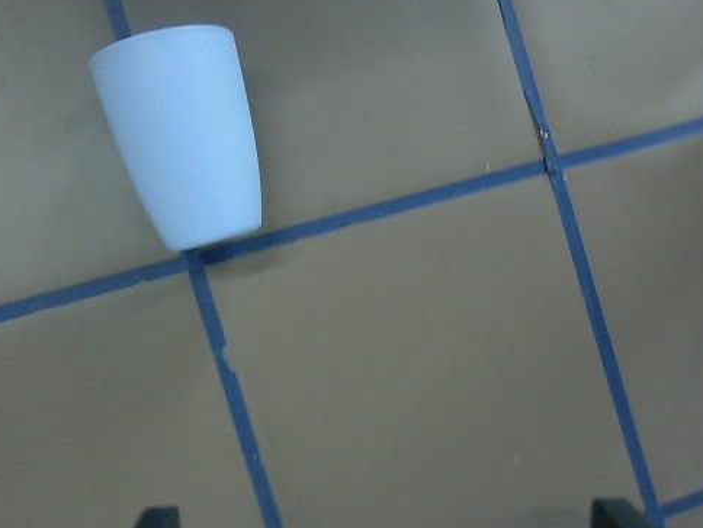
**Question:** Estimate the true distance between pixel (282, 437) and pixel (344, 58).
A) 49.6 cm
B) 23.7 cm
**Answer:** B

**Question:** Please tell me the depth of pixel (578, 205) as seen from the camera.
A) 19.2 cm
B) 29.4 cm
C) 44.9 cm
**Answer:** C

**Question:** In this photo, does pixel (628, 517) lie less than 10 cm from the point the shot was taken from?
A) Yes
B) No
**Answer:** B

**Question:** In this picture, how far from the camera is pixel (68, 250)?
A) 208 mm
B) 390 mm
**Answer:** B

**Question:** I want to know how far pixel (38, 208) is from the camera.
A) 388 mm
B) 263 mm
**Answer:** A

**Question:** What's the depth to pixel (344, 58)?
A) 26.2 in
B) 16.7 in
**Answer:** B

